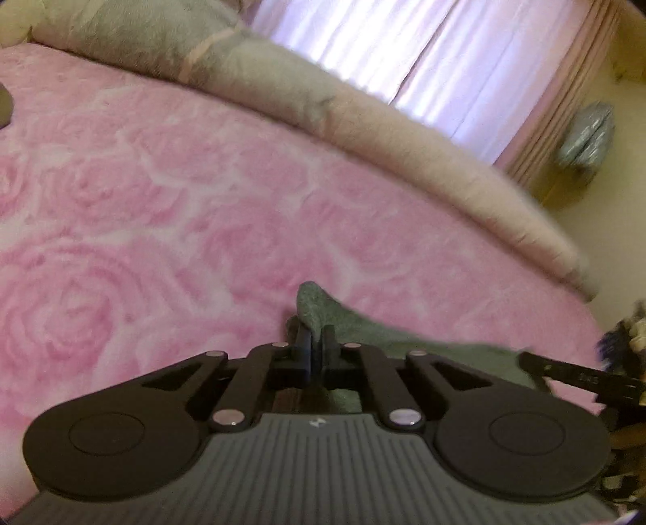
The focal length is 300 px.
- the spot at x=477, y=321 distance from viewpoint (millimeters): 308
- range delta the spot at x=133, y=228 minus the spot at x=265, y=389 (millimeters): 94
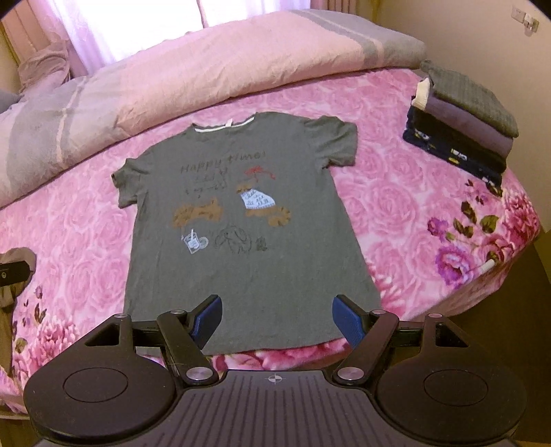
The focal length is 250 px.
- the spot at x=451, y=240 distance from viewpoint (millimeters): 454
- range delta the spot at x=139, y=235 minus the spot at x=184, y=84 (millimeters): -133
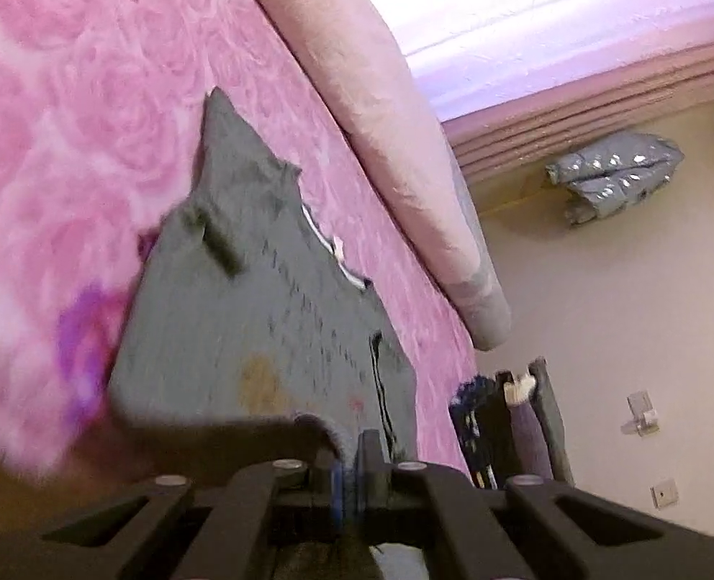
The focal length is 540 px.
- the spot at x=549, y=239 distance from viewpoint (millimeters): 2496
